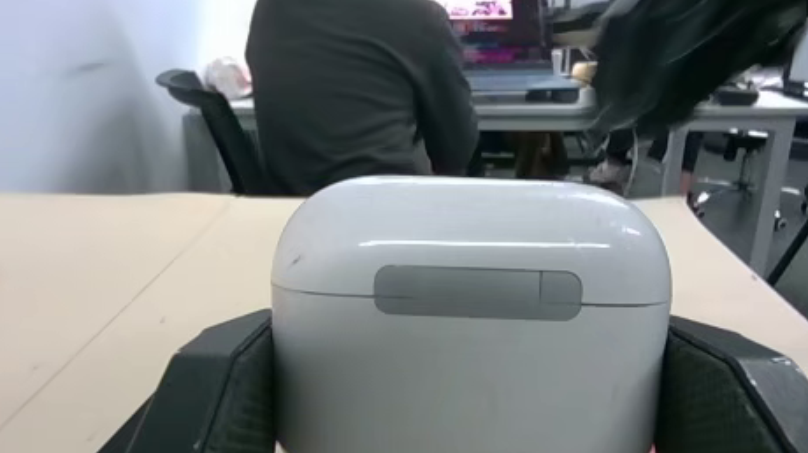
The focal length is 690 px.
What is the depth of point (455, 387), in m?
0.088
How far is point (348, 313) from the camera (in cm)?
8.7
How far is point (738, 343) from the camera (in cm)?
8.6
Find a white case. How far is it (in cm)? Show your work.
Position in the image: (469, 327)
Endpoints: (275, 336), (661, 352)
Size in pixels = sqrt((661 - 275)**2 + (352 - 336)**2) = 386 px
Physical size ~ 5.0 cm
Depth = focal length * physical size / size in pixels = 690 * 5.0 / 386 = 8.9 cm
